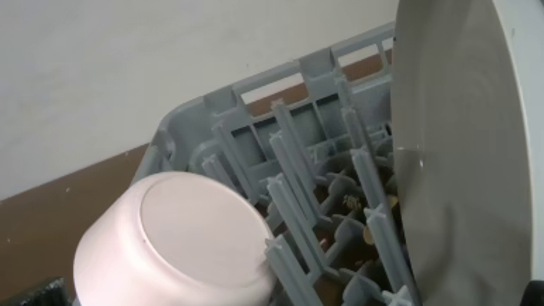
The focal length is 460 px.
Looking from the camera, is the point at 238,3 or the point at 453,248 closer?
the point at 453,248

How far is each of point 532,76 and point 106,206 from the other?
0.524 meters

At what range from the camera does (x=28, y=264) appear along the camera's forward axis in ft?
1.720

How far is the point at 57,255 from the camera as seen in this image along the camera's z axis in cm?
51.5

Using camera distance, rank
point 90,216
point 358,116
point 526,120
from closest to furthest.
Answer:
point 526,120 < point 358,116 < point 90,216

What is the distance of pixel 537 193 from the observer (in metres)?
0.114

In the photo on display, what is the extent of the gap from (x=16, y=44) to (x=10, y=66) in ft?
0.114

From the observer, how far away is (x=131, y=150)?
26.72 inches

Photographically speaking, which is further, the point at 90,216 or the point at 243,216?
the point at 90,216

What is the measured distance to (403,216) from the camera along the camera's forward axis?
0.948 feet

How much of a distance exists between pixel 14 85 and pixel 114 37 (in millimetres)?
162

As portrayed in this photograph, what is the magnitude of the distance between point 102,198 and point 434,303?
17.73 inches

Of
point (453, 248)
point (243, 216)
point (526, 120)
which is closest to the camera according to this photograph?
point (526, 120)

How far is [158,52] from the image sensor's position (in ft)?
1.986

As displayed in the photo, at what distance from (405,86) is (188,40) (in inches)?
15.38

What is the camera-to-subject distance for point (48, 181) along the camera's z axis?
2.328 feet

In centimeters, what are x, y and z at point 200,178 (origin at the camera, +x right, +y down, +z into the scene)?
(-4.3, 1.5, 28.4)

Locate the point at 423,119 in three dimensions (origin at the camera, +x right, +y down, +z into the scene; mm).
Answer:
(89, -20, 265)

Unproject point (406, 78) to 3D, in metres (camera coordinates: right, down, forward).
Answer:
(0.081, -0.045, 0.269)

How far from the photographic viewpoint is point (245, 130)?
1.446 feet

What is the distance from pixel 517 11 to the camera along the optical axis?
0.123 metres

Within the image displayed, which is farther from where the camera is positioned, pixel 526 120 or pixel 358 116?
pixel 358 116

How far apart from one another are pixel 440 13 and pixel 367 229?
6.30 inches
